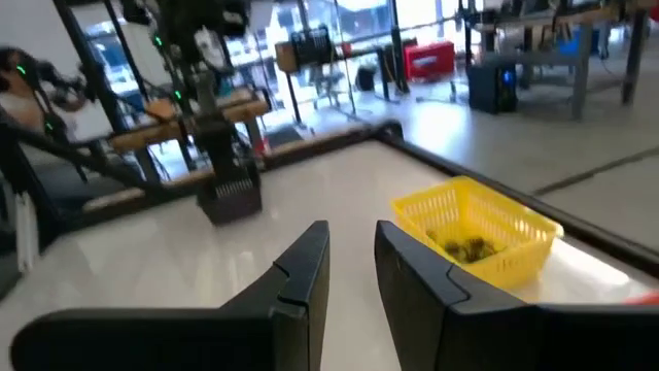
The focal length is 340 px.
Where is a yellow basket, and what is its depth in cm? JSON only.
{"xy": [458, 210], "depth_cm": 44.2}
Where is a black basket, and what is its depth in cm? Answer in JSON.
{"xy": [232, 201], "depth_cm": 57.0}
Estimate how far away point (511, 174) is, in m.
2.124
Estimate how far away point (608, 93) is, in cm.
317.7
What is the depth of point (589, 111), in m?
2.838
